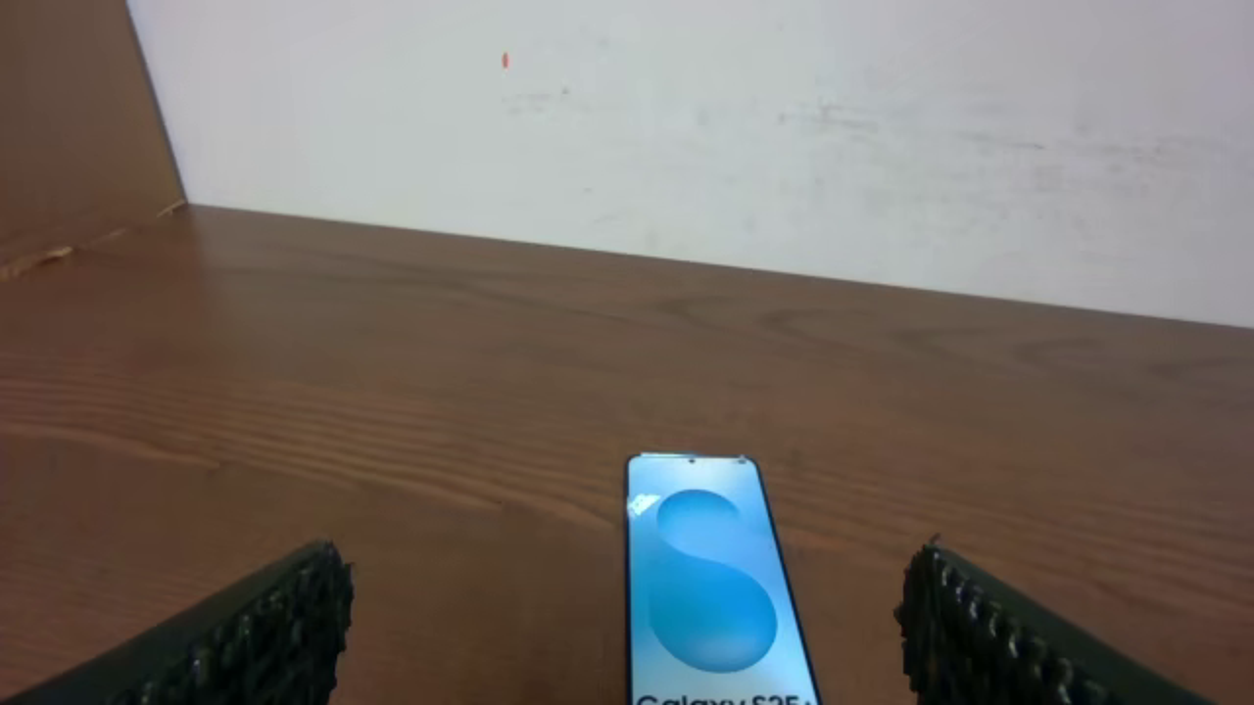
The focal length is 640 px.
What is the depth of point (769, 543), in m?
0.315
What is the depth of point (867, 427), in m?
0.412
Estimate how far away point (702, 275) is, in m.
0.597
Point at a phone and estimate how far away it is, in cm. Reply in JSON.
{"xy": [716, 643], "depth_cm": 26.6}
